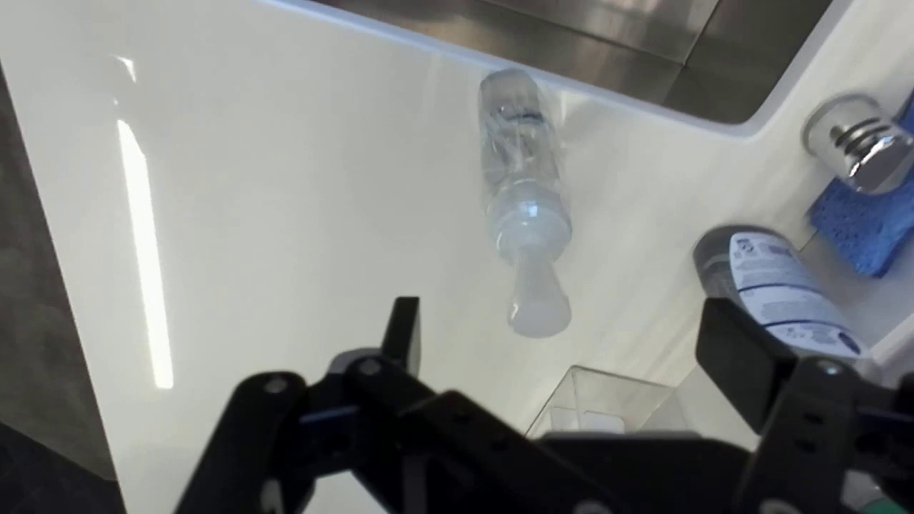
Would denying that the blue sponge at (x=865, y=222) is to the right of the bottle at (x=528, y=220) be a mistake? Return JSON.
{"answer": "yes"}

To swap the places of the bottle at (x=528, y=220) and the blue sponge at (x=865, y=222), which way in the image must the blue sponge at (x=865, y=222) move, right or left? Return JSON.
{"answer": "left"}

